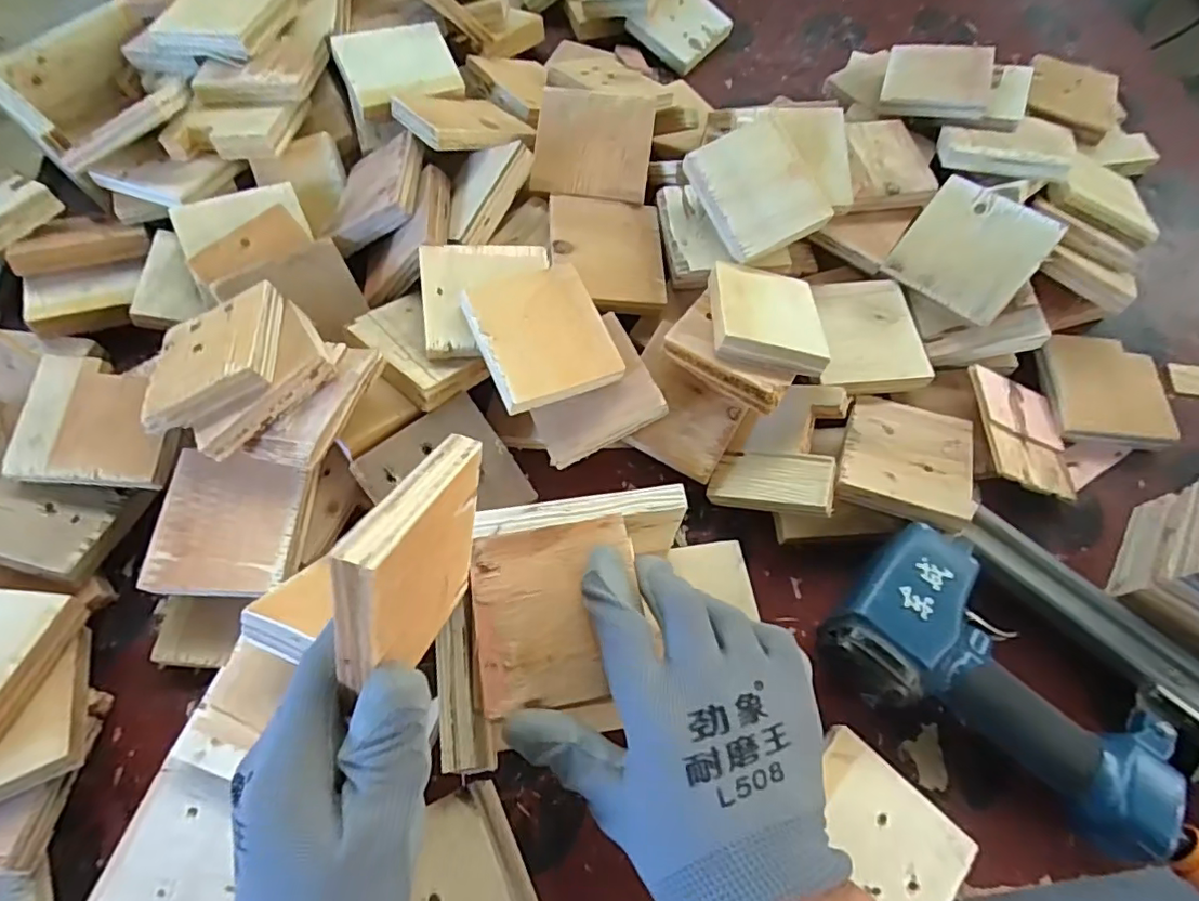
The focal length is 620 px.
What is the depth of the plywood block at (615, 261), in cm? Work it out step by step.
Endpoints: (607, 200), (607, 310)
Actual size ≈ 8.3 cm
Size in the image = 310 − 200 = 110 px
Distance from the camera = focal length × actual size / size in the image = 620 × 8.3 / 110 = 46.8 cm
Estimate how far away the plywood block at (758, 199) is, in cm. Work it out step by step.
Endpoints: (725, 134), (788, 244)
Actual size ≈ 9.4 cm
Size in the image = √((788 − 725)² + (244 − 134)²) = 127 px
Distance from the camera = focal length × actual size / size in the image = 620 × 9.4 / 127 = 45.9 cm
